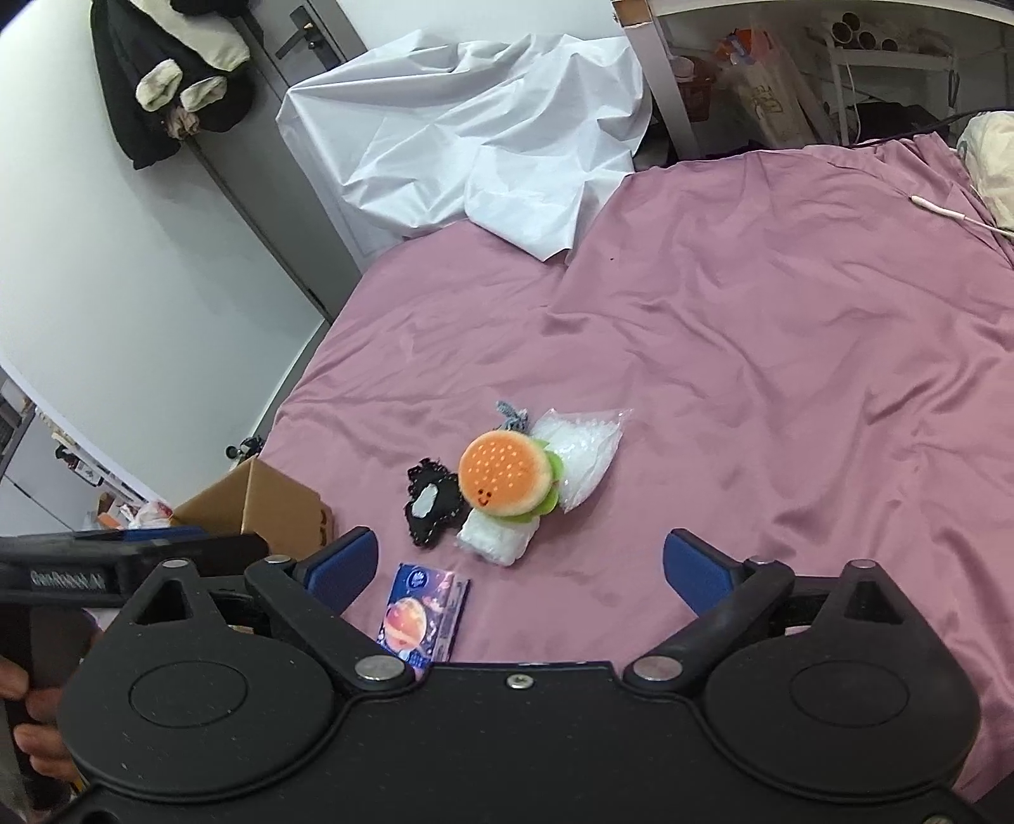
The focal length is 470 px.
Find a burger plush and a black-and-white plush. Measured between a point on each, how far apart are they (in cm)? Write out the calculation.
Burger plush: pixel (506, 474), depth ≈ 26.1 cm
Black-and-white plush: pixel (431, 501), depth ≈ 33.2 cm
Offset in the image plane ≈ 6.2 cm
Depth offset = 33.2 - 26.1 = 7.1 cm
Straight-line distance = √(offset in the image plane² + depth offset²) = √(6.2² + 7.1²) = 9.4 cm
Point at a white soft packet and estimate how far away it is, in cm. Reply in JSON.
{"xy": [496, 537], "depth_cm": 27.5}
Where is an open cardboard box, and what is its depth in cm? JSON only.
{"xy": [267, 508], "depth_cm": 32.2}
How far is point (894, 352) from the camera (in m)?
0.24
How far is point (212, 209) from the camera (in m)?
1.25
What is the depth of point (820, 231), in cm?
34.4
